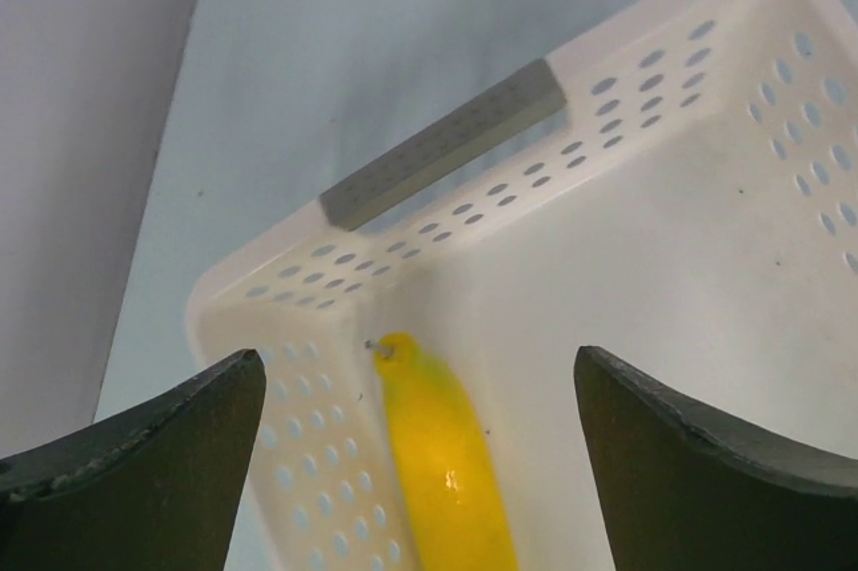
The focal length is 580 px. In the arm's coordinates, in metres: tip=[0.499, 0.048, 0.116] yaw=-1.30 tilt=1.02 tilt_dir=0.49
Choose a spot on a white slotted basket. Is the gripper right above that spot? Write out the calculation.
White slotted basket: at (732, 233)
Going straight down, the gripper lands at: (498, 360)
Error right in the image ≈ 0.092 m
Error up in the image ≈ 0.047 m
Image right, in the arm's axes = (cos(yaw), sin(yaw)) = (cos(-1.30), sin(-1.30)) = (0.267, -0.964)
Image up, in the arm's axes = (-sin(yaw), cos(yaw)) = (0.964, 0.267)
Move = error right * image right + error up * image up = 0.092 * (0.267, -0.964) + 0.047 * (0.964, 0.267) = (0.070, -0.076) m
New position = tip + move = (0.499, 0.048) + (0.070, -0.076) = (0.569, -0.028) m
Length of the move = sqrt(0.070^2 + (-0.076)^2) = 0.103 m
Lined up (within 0.02 m)? 0.103 >= 0.02, so no
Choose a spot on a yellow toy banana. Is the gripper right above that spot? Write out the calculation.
Yellow toy banana: at (449, 483)
Going straight down, the gripper lands at: (498, 360)
Error right in the image ≈ -0.013 m
Error up in the image ≈ -0.045 m
Image right, in the arm's axes = (cos(yaw), sin(yaw)) = (cos(-1.30), sin(-1.30)) = (0.267, -0.964)
Image up, in the arm's axes = (-sin(yaw), cos(yaw)) = (0.964, 0.267)
Move = error right * image right + error up * image up = -0.013 * (0.267, -0.964) + (-0.045) * (0.964, 0.267) = (-0.047, 0.001) m
New position = tip + move = (0.499, 0.048) + (-0.047, 0.001) = (0.452, 0.049) m
Length of the move = sqrt((-0.047)^2 + 0.001^2) = 0.047 m
Lined up (within 0.02 m)? 0.047 >= 0.02, so no
